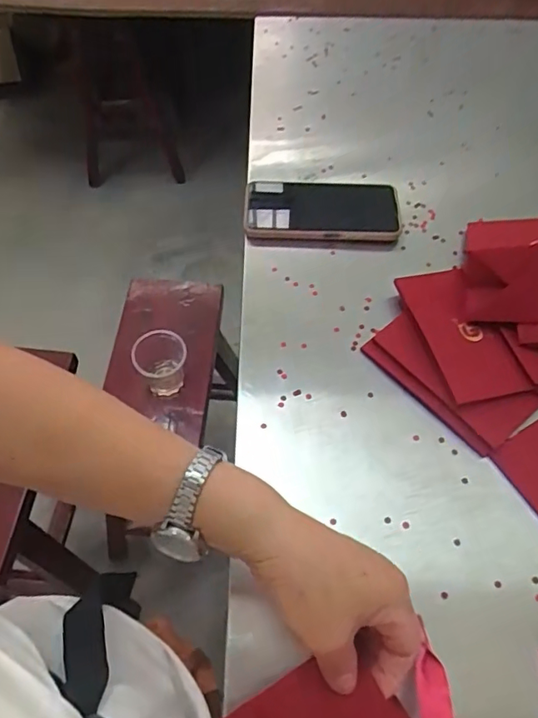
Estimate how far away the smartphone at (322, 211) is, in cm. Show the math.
Edge pixels: (244, 211), (400, 216)
Physical size parallel to the image plane ≈ 16.9 cm
Size in the image = √((400 - 244)² + (216 - 211)²) = 156 px
Focal length ≈ 530 px
Distance = focal length × physical size / size in the image = 530 × 16.9 / 156 = 57.4 cm
